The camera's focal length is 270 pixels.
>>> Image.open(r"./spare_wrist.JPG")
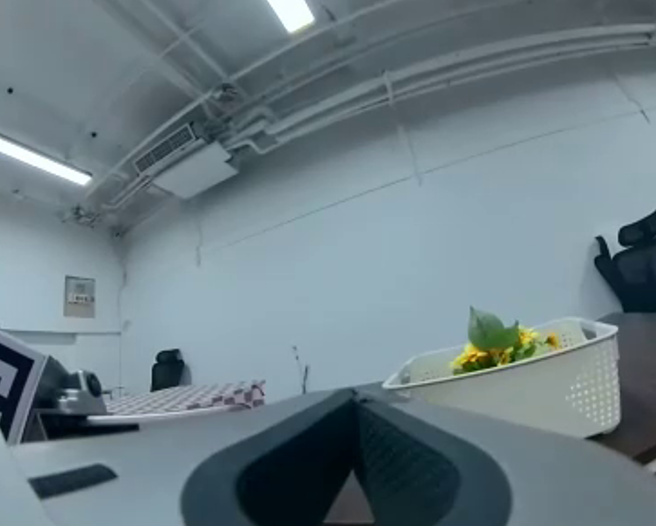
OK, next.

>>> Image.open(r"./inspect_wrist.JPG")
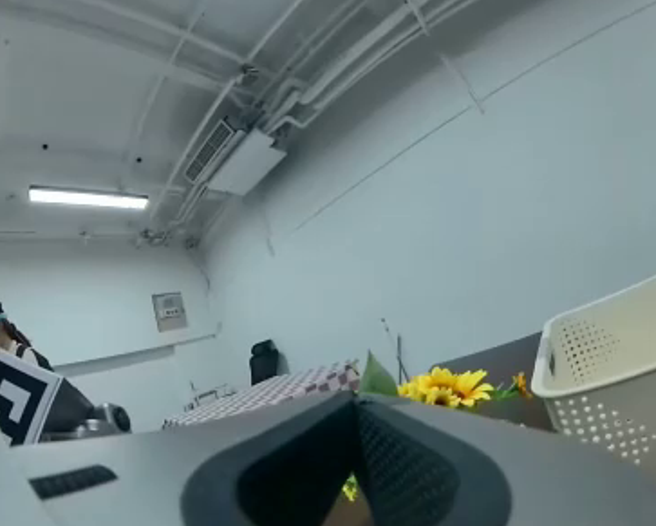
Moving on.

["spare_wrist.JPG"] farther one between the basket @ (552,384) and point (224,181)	point (224,181)
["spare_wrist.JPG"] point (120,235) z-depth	3.84 m
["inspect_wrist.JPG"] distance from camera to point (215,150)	2.41 m
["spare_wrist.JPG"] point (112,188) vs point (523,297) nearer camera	point (523,297)
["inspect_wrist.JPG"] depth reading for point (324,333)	2.74 m
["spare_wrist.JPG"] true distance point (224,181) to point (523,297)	3.31 m
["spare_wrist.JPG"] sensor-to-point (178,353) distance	3.00 m
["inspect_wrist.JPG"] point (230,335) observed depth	3.94 m
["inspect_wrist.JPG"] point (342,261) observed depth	2.55 m
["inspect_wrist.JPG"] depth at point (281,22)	1.47 m
